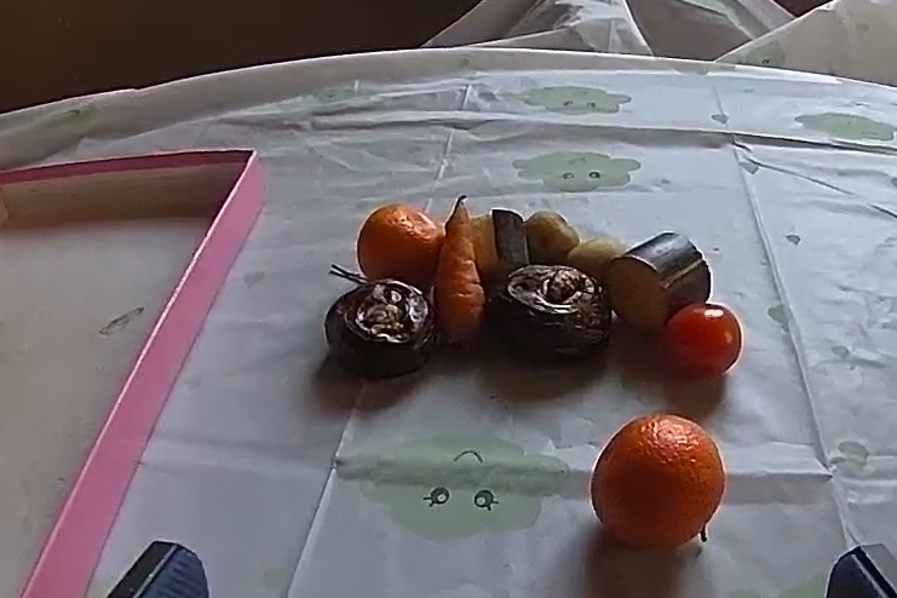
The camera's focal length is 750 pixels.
Prompt: Would the large round orange at pixel (659, 470) make it through a 0.9 inches-wide passage? Yes or no?
Response: no

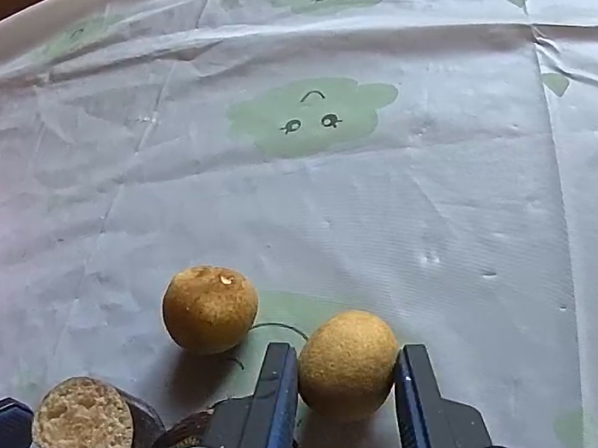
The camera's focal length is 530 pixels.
Prompt: Would the small tan round fruit at pixel (207, 305) make it through a 0.5 inches-wide passage? Yes or no?
Response: no

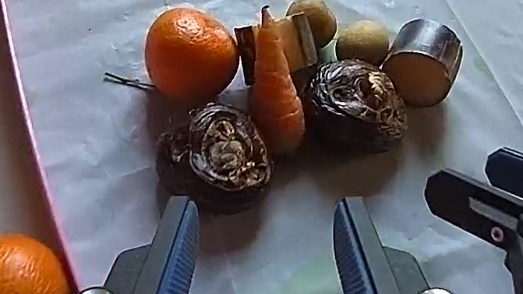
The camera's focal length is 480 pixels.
Prompt: Would the orange at pixel (190, 49) make it through a 2 inches-wide passage? Yes or no?
Response: yes

